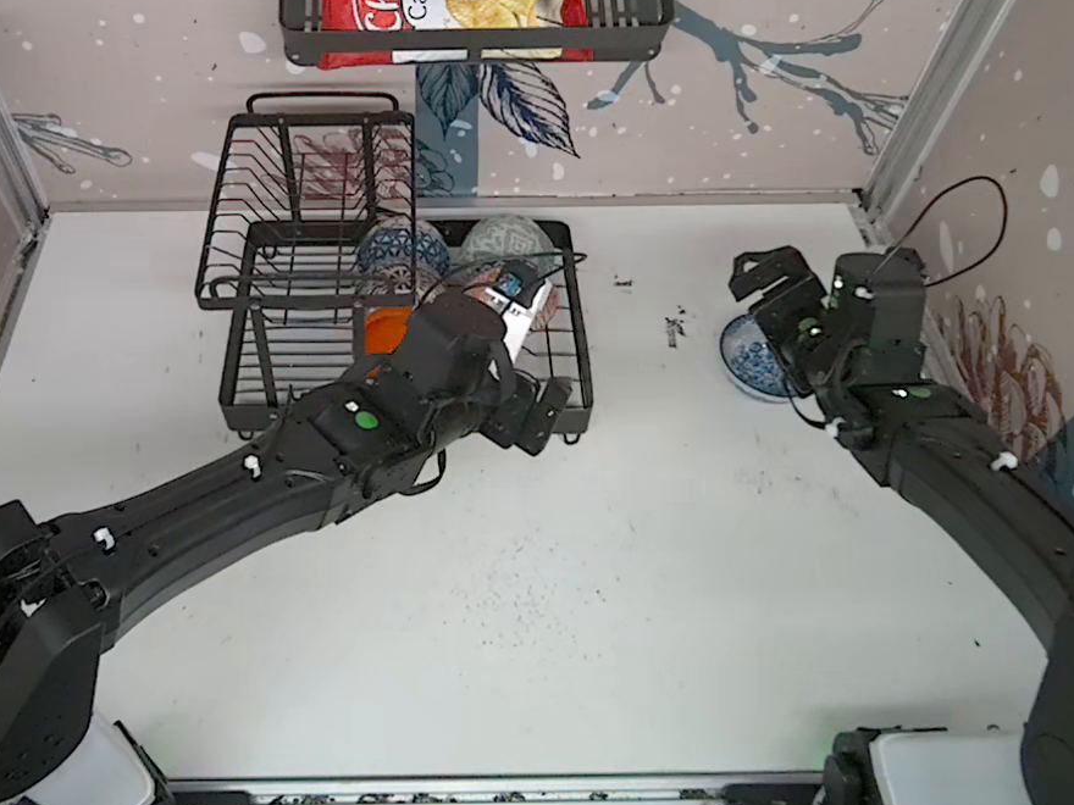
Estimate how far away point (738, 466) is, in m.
0.981
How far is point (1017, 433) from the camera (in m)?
1.009
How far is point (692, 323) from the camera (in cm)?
112.1
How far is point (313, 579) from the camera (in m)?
0.901
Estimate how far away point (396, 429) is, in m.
0.600
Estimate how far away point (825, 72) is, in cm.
115.1
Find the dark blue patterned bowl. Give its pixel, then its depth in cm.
(404, 250), 114.0 cm
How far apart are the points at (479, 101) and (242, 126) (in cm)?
35.1
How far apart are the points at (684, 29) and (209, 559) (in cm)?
88.6
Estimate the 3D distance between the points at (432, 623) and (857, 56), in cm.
86.1
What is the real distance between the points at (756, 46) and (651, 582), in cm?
67.2
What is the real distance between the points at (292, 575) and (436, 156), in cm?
60.8
